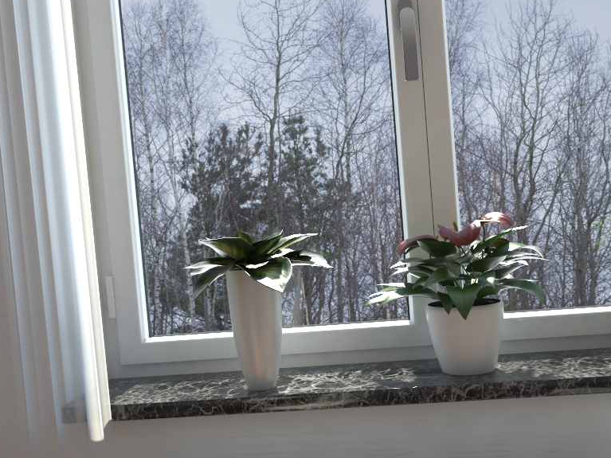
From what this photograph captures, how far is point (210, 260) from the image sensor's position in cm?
133

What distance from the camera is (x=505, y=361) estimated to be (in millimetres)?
1443

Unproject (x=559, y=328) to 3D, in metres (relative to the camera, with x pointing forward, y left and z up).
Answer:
(1.49, -0.54, -0.21)

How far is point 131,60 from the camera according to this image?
64.2 inches

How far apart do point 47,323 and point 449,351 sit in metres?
0.75

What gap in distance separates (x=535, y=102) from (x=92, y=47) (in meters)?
0.98

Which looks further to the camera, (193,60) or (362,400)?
(193,60)

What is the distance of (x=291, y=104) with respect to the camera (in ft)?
5.22

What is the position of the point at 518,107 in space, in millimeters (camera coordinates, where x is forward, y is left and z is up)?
(1539, -464, 263)

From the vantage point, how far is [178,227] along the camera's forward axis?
162cm

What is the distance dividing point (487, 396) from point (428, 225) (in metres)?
0.41

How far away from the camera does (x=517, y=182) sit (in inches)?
60.7

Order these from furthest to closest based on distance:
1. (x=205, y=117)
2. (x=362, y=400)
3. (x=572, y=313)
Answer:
(x=205, y=117) → (x=572, y=313) → (x=362, y=400)

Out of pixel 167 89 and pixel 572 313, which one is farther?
pixel 167 89

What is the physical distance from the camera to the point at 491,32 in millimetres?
1544

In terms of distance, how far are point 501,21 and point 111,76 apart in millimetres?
865

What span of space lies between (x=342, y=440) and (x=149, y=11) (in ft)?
3.38

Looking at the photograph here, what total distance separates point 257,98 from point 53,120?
1.52 feet

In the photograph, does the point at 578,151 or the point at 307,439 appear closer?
the point at 307,439

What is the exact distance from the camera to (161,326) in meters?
1.63

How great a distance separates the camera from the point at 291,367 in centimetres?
157

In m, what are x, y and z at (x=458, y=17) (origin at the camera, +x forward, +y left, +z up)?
(1.55, -0.33, 0.46)

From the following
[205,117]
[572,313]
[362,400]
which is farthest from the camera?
[205,117]
